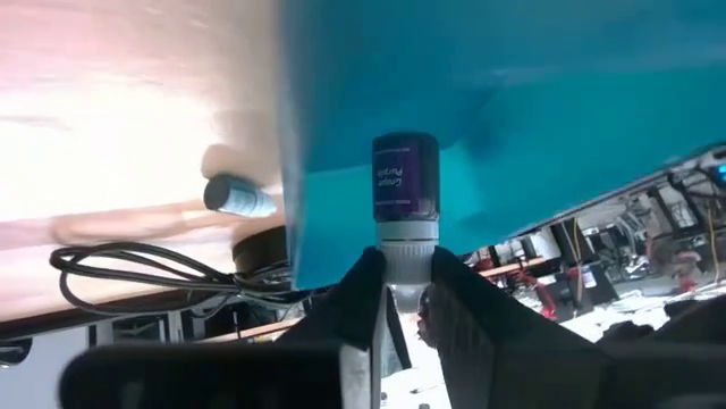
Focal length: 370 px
- camera-to-point at x=78, y=192 distance (millimeters): 177
- larger camera distance the point at x=311, y=36 or the point at x=216, y=142: point at x=216, y=142
- camera depth of the point at x=168, y=188 (millimeters): 197
- the point at x=541, y=278 depth value (millimeters): 3644
- measured depth of the point at x=444, y=109 (millimeters): 186
- d(the point at x=168, y=188, the point at x=541, y=278) (millimeters): 4000
- depth at the point at x=404, y=145 (millimeters): 99
